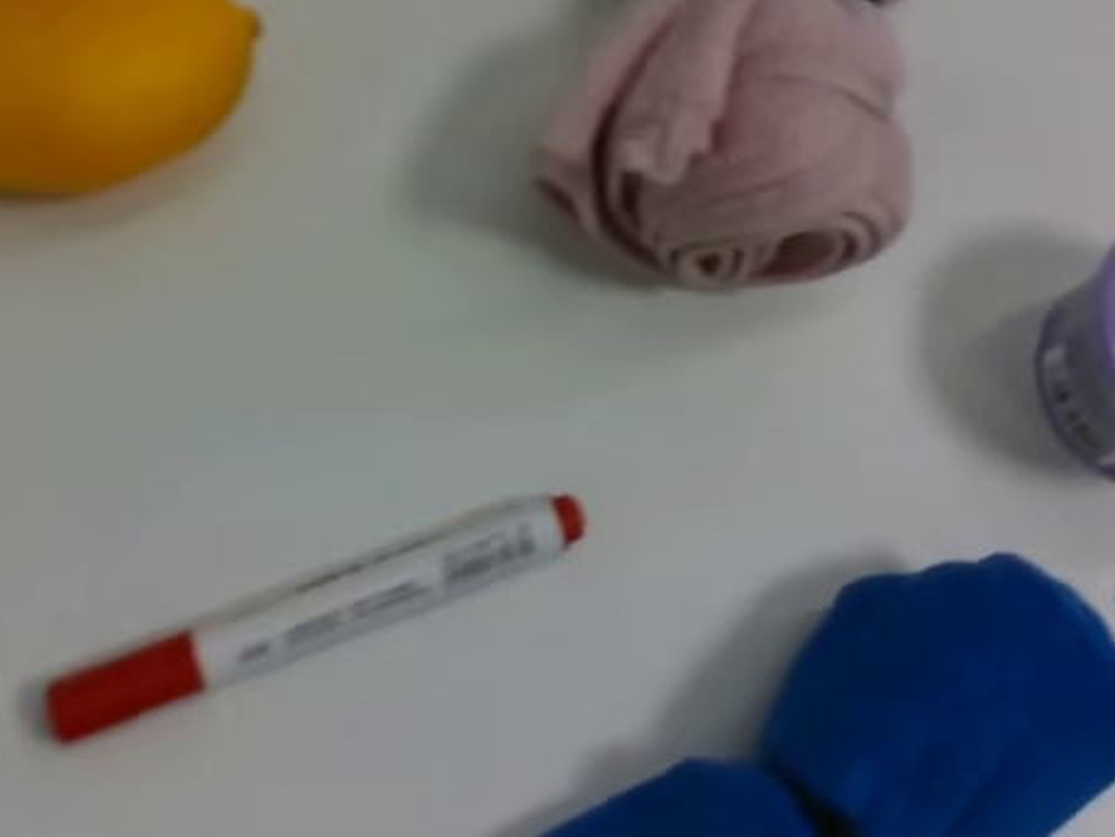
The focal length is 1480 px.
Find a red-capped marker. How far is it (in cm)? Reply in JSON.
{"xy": [318, 613], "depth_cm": 34.7}
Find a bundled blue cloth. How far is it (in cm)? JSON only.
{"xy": [940, 704], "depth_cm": 33.4}
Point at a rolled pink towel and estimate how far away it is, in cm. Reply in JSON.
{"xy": [769, 81], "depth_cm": 35.2}
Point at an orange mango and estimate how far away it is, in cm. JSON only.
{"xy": [25, 71], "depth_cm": 35.6}
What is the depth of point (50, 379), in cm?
37.0
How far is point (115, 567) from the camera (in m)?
0.354
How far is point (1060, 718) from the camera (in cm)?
33.4
